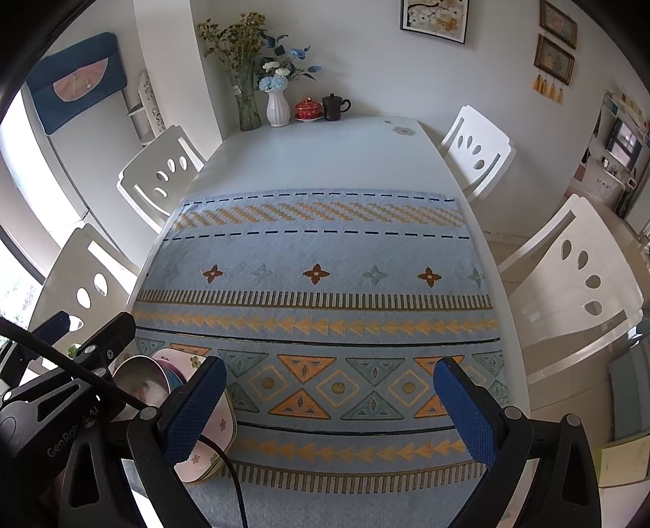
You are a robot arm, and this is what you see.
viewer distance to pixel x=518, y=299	0.570 m
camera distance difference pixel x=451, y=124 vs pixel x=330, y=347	0.472 m
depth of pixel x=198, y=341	0.368 m
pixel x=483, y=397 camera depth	0.073 m
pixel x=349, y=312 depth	0.388 m
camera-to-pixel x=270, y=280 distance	0.426 m
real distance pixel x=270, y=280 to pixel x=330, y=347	0.158 m
